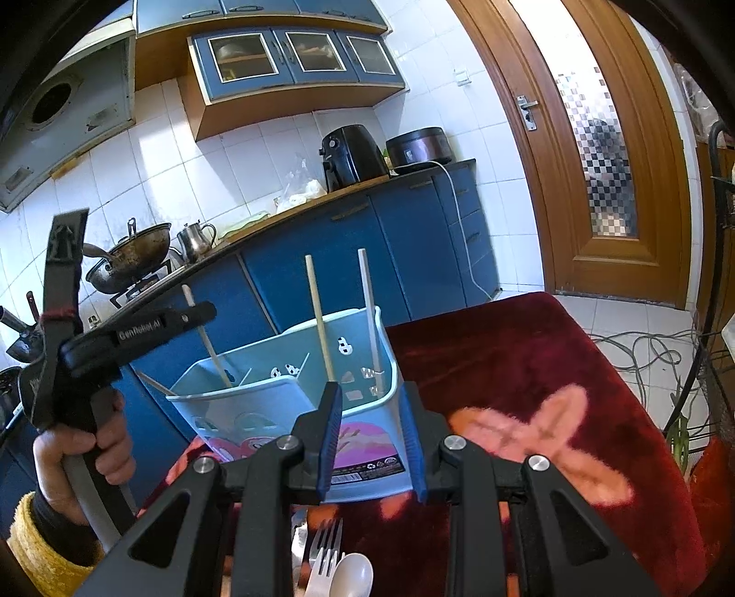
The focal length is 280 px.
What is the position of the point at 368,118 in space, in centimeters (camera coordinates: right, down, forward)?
(0.2, -121.9, 139.7)

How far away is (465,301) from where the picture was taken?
129.3cm

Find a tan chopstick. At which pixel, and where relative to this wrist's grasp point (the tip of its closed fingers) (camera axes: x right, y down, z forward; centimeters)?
(319, 322), offset (-3.6, -3.4, 7.0)

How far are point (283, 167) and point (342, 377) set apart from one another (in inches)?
49.20

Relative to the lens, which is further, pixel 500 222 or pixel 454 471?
pixel 500 222

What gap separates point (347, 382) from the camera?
22.4 cm

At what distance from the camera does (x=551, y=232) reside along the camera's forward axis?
44.74 inches

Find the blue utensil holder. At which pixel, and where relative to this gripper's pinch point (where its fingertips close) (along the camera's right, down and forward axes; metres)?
(294,404), offset (-0.045, 0.015, 0.030)

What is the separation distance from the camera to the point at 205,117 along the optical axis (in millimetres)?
704

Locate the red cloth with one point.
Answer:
(506, 368)

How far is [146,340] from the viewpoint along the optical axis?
0.126 meters

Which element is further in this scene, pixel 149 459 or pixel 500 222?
pixel 500 222

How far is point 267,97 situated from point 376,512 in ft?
4.122

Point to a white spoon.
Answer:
(353, 574)

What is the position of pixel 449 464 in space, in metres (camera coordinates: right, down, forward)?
(0.024, 0.043, 0.073)

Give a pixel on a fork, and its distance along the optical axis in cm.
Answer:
[326, 546], 16.0 cm

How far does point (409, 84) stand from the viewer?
3.809 feet

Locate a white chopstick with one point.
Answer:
[370,312]

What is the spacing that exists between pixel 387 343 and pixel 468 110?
1473mm

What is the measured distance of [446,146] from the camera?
1.156 meters

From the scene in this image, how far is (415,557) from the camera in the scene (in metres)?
0.138

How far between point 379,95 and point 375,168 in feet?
2.152

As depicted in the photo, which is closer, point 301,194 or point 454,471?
point 454,471
